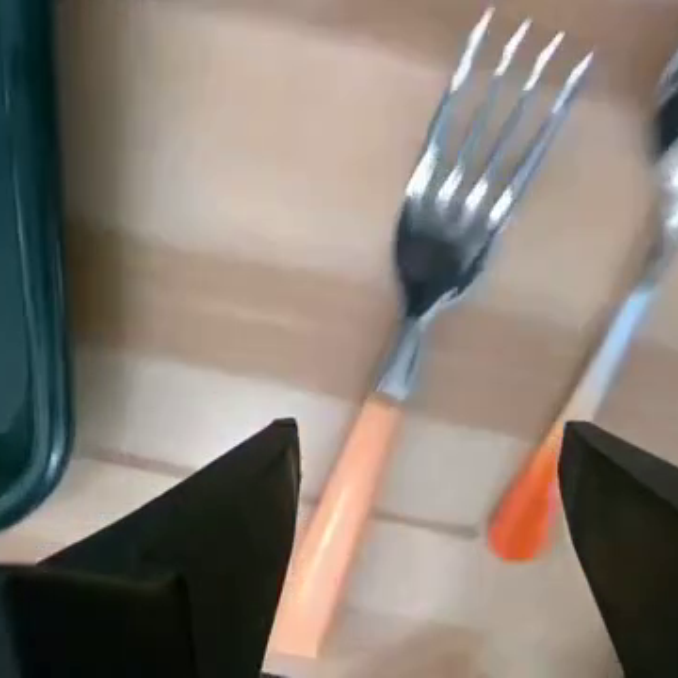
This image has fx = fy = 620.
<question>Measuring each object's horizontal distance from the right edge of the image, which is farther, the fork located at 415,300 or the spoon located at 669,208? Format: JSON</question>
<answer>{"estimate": "the fork"}</answer>
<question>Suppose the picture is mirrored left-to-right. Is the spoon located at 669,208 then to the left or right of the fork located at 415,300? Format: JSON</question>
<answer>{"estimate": "left"}</answer>
